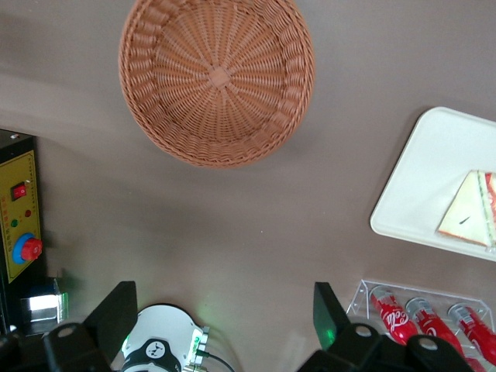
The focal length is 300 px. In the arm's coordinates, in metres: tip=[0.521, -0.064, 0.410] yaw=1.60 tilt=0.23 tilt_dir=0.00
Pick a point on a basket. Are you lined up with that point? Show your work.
Basket: at (215, 71)
Where the gripper would land: (242, 133)
Gap right in the image ≈ -0.041 m
Gap up in the image ≈ 0.102 m
Image right, in the arm's axes = (cos(yaw), sin(yaw)) = (cos(1.60), sin(1.60)) = (-0.029, 1.000)
Image up, in the arm's axes = (-sin(yaw), cos(yaw)) = (-1.000, -0.029)
Move = gap right × image right + gap up × image up = -0.041 × (-0.029, 1.000) + 0.102 × (-1.000, -0.029) = (-0.101, -0.044) m
Target = tip + move = (0.521, -0.064) + (-0.101, -0.044) = (0.420, -0.108) m
Distance to move = √((-0.101)² + (-0.044)²) = 0.110 m
Lined up (within 0.02 m)? 0.110 ≥ 0.02, so no
